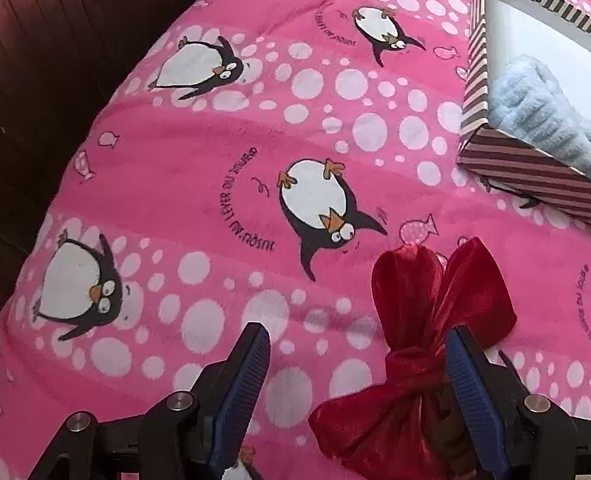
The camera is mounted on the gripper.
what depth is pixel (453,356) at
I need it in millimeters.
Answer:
Roughly 104 millimeters.
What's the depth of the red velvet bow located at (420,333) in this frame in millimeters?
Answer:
Close to 123 millimeters.
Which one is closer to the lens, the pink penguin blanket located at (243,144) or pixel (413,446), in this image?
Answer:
Going with pixel (413,446).
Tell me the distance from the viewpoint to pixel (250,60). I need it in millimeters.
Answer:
It's roughly 187 millimeters from the lens.
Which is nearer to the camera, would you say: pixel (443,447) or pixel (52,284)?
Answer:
pixel (443,447)
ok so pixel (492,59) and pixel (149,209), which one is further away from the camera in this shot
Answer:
pixel (492,59)
